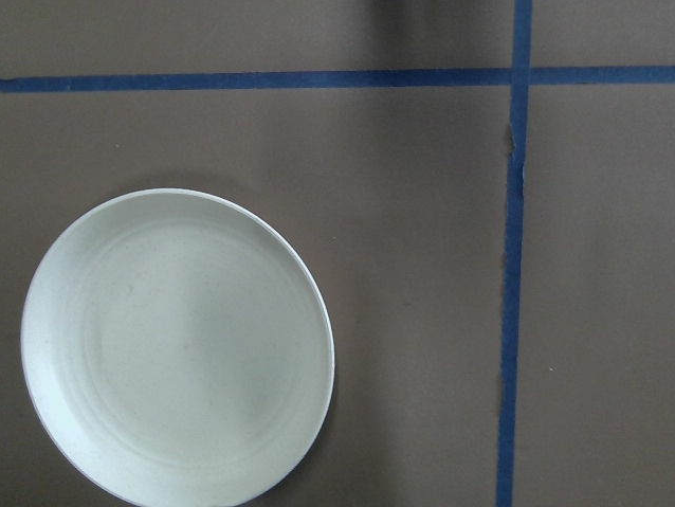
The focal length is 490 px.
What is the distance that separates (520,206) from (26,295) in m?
0.342

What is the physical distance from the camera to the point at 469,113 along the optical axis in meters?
0.297

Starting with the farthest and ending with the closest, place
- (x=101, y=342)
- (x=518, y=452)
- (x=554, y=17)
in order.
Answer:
(x=101, y=342)
(x=518, y=452)
(x=554, y=17)

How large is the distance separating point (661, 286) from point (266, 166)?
0.253m

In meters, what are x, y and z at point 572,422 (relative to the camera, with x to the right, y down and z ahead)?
(0.147, 0.106, 0.304)

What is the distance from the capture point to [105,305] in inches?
12.89

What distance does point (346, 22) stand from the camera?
302 millimetres

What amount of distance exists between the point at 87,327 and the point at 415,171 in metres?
0.240

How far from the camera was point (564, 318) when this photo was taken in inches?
11.81

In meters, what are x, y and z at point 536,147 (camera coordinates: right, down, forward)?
(0.120, -0.064, 0.294)

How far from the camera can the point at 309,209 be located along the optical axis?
0.315 m

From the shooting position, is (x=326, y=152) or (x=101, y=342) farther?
(x=101, y=342)

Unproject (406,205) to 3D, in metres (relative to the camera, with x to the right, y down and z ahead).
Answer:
(0.043, -0.030, 0.306)

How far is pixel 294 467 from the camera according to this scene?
0.305 meters

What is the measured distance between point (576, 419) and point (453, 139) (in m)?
0.190

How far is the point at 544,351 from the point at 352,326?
4.72 inches

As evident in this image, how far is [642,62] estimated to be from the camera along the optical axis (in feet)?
0.929

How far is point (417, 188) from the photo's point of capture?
0.305 meters

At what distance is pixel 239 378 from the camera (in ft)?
1.063

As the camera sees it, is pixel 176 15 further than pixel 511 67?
Yes

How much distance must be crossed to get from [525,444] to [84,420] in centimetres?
28.8

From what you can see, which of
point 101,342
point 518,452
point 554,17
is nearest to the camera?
point 554,17

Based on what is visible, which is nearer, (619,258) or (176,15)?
(619,258)
